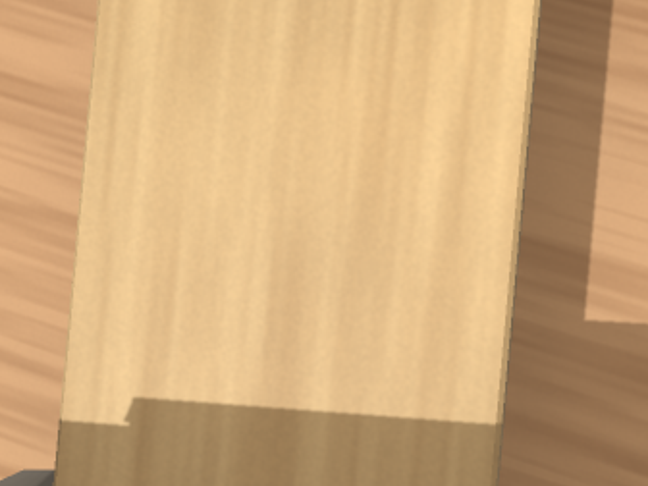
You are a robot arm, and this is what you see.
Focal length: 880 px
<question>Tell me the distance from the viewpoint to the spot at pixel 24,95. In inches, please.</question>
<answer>6.3in</answer>
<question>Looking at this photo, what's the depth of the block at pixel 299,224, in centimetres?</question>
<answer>10.8cm</answer>
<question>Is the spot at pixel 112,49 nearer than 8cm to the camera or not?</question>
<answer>Nope</answer>
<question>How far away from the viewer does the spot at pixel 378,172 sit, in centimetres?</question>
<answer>10.6cm</answer>
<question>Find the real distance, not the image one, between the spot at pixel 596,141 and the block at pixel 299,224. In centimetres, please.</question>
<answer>5.7cm</answer>
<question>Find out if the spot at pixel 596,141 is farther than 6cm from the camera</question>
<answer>Yep</answer>
